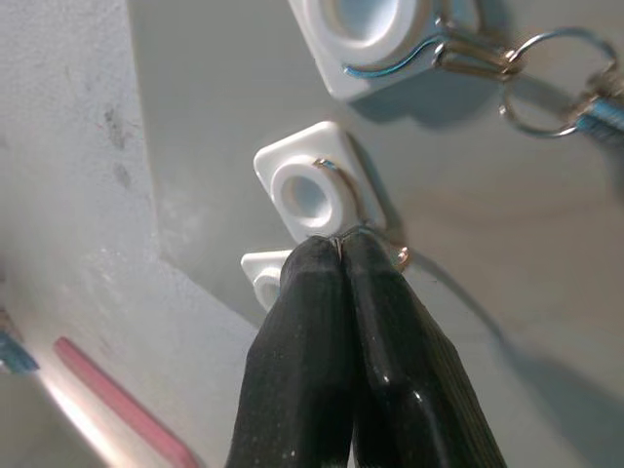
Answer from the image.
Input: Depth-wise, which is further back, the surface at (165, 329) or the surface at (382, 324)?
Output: surface at (165, 329)
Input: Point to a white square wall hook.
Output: (309, 188)
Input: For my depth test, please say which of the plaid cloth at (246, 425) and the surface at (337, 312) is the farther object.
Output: no plaid cloth in this image
